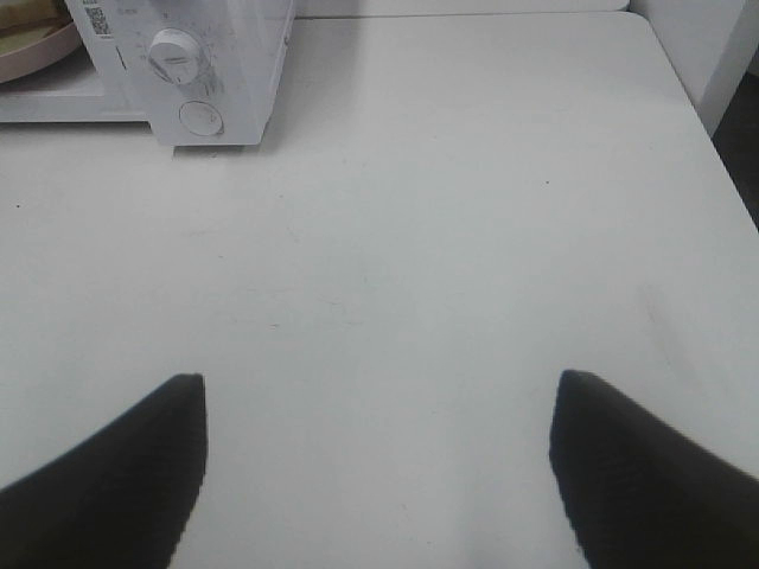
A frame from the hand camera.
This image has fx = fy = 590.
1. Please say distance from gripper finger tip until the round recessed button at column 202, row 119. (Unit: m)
Around 0.437 m
